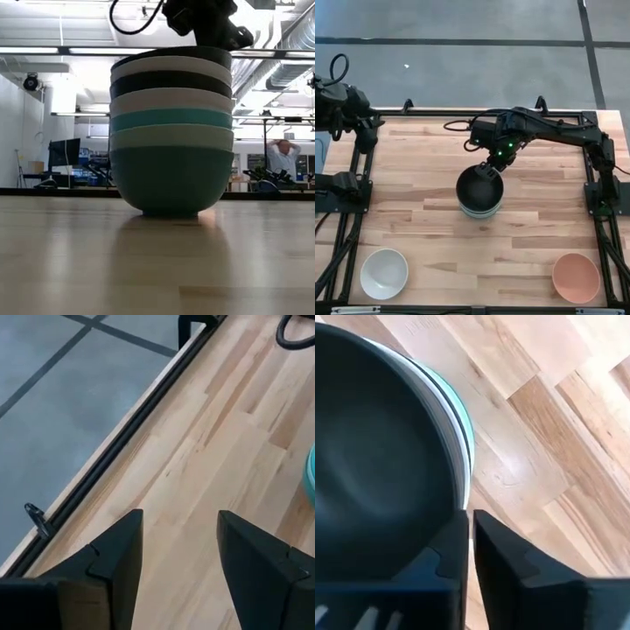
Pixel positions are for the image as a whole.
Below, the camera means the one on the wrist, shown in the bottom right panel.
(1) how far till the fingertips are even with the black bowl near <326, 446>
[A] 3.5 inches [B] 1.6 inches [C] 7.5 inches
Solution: A
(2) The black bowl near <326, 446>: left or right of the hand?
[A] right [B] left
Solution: B
